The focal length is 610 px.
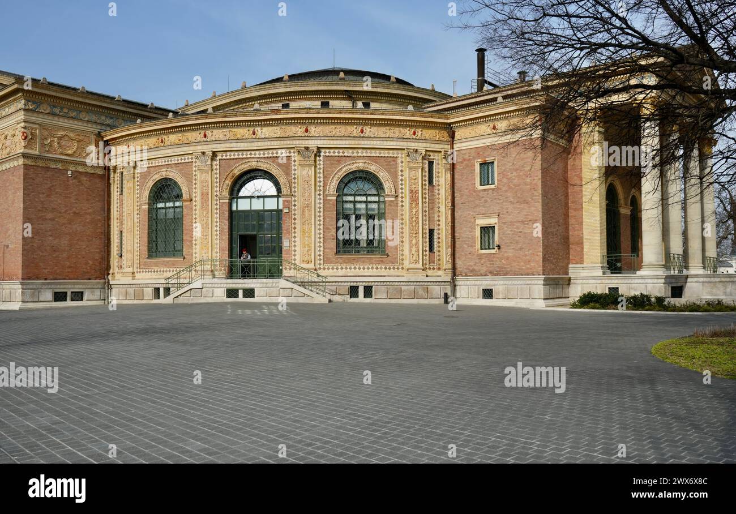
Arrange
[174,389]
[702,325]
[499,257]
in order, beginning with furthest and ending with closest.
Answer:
[499,257], [702,325], [174,389]

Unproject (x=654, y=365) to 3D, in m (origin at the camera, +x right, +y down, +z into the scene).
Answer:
(5.33, 2.01, 11.28)

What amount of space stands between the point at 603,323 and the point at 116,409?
16308 mm

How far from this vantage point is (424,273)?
31.2 m

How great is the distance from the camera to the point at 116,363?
11.4m

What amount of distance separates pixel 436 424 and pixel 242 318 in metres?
14.3

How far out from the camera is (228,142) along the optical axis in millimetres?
31781

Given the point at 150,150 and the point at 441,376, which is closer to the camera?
the point at 441,376

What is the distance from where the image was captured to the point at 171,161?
3284 centimetres

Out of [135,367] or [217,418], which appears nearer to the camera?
[217,418]

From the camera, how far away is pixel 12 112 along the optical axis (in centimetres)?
3200

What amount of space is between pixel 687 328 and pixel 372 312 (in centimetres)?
1088

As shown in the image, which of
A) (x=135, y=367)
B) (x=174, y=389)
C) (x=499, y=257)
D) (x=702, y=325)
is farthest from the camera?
(x=499, y=257)

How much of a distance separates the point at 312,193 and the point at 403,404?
78.3 ft

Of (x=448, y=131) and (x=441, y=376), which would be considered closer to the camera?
(x=441, y=376)

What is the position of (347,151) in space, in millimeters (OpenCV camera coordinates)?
(-1042, -5475, 31500)

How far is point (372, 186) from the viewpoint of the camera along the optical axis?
31.7 meters

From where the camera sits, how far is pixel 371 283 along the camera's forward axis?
30750mm

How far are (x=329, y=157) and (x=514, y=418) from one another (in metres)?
25.4

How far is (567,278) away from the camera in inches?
1202

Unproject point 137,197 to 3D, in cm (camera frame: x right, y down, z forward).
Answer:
(-1284, -329, 3381)

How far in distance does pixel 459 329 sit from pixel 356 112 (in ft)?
54.7

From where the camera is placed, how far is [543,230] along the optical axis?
29.0 metres
